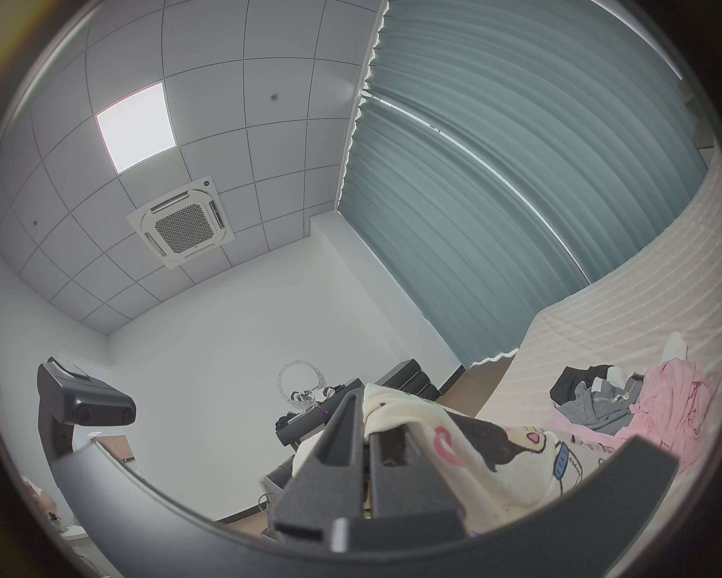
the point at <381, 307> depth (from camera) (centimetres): 233
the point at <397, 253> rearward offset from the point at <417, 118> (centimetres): 103
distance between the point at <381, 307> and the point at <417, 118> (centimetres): 197
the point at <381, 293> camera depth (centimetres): 242
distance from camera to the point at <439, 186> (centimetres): 146
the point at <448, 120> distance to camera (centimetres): 109
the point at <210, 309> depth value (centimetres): 216
